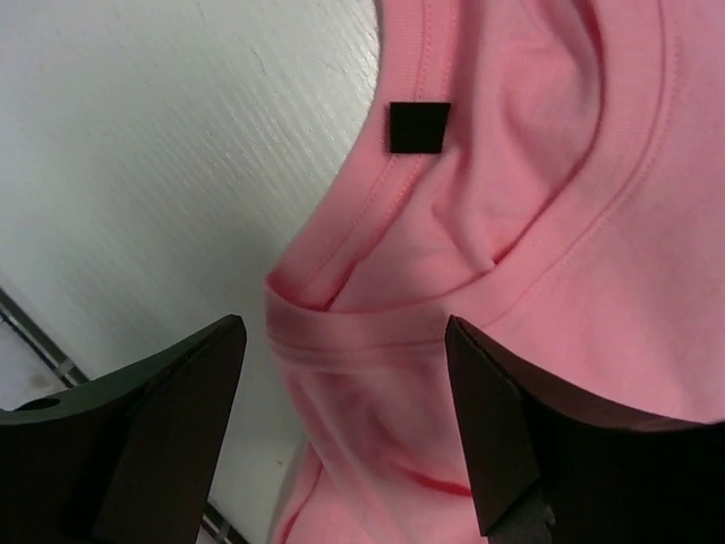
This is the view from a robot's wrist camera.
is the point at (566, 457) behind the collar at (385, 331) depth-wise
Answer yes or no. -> no
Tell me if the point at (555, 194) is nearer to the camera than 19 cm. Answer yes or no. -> yes
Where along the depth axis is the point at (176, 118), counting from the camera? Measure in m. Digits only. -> 0.140
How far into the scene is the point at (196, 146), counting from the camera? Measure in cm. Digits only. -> 14.3
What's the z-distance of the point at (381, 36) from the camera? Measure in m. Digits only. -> 0.136
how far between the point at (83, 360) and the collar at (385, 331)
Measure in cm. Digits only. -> 11.2
